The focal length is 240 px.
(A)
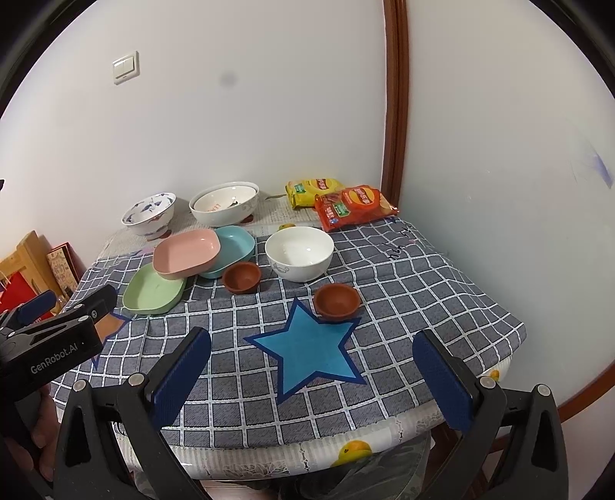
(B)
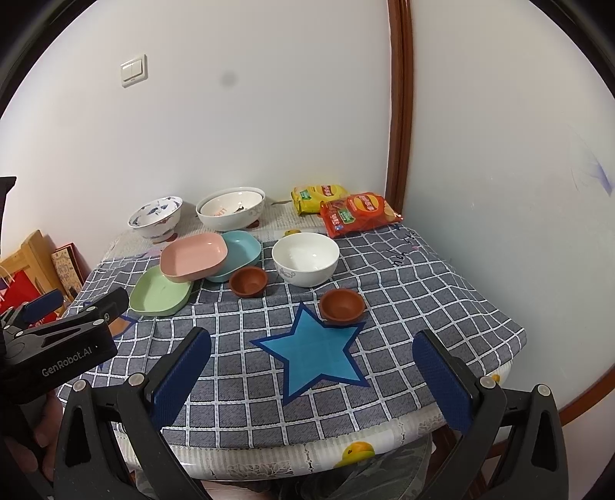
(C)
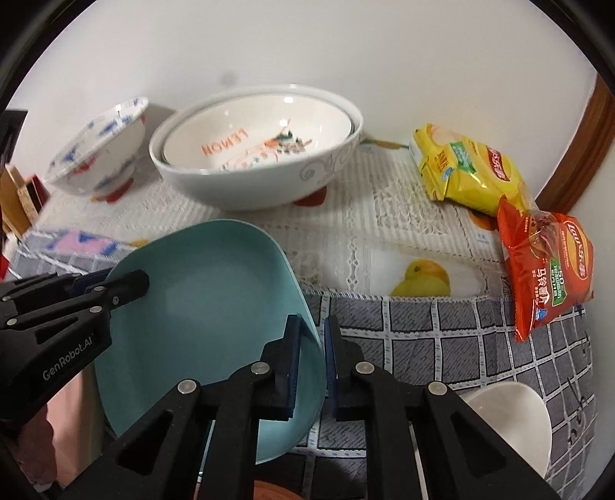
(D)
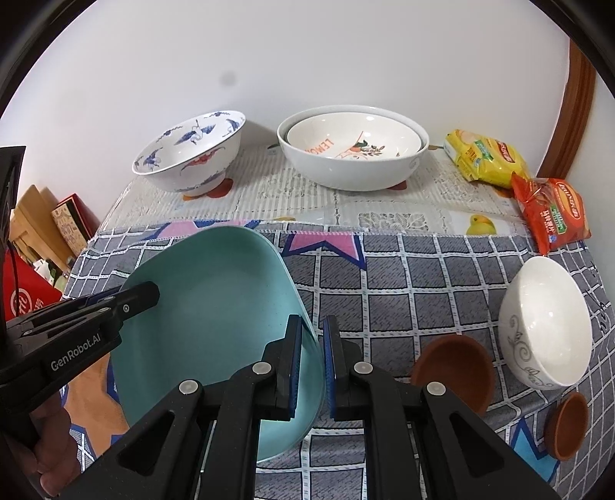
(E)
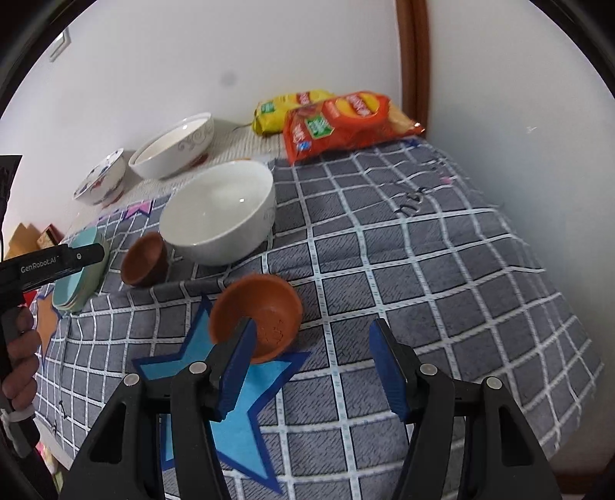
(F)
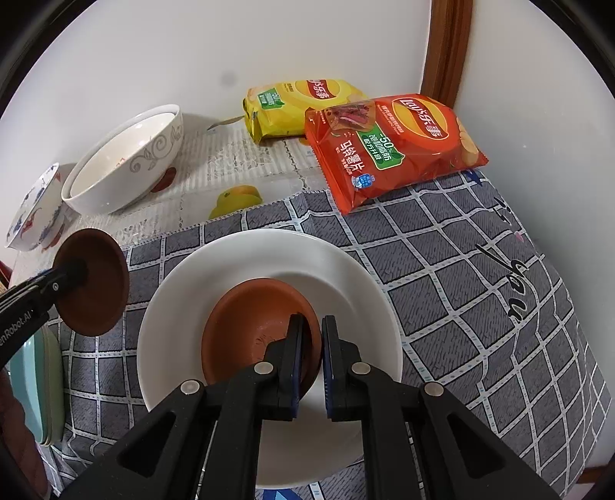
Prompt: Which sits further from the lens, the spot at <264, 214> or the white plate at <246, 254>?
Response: The spot at <264, 214>

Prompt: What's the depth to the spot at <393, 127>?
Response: 18.5 centimetres

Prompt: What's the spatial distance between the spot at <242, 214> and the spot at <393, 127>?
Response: 16.0 centimetres

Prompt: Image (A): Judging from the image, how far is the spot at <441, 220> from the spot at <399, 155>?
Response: 26.6 centimetres

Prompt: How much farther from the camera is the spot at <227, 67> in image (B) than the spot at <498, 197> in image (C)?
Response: 27.5 centimetres

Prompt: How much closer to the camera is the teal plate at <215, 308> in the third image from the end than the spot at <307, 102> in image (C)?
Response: 8.6 centimetres

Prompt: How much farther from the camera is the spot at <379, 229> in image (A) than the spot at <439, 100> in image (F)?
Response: 22.3 centimetres

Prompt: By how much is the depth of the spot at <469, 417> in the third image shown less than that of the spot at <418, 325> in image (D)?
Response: 13.3 centimetres

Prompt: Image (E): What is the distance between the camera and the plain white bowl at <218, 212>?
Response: 24.9 centimetres

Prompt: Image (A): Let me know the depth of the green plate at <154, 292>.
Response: 40.6 centimetres

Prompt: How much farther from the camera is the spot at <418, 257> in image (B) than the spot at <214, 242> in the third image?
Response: 33.0 centimetres

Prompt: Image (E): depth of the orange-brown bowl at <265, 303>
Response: 17.9 centimetres

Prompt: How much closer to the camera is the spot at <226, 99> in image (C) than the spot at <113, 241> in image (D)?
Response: 4.4 centimetres

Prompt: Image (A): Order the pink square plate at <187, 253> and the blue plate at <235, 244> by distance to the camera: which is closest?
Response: The pink square plate

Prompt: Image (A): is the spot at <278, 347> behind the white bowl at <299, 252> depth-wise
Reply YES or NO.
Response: NO

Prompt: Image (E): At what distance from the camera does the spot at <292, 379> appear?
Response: 15.5 centimetres

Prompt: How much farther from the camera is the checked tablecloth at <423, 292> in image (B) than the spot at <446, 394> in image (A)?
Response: 33.9 centimetres

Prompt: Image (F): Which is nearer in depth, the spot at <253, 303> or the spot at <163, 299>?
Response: The spot at <163, 299>

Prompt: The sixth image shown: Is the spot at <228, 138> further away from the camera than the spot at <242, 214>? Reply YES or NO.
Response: YES

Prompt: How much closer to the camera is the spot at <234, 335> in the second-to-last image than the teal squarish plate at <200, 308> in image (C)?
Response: 4.5 centimetres

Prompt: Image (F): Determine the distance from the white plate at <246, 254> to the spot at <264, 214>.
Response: 7.8 centimetres

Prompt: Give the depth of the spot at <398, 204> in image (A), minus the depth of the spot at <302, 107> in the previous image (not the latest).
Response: 49.8 centimetres

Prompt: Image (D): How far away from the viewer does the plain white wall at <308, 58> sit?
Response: 26.6 centimetres

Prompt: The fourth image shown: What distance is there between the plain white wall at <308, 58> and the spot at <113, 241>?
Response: 41.3 centimetres

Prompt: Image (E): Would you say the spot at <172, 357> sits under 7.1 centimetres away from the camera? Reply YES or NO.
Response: NO

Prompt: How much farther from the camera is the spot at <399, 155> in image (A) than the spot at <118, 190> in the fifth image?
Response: 27.8 centimetres

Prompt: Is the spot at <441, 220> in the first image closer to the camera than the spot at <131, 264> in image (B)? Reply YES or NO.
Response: NO

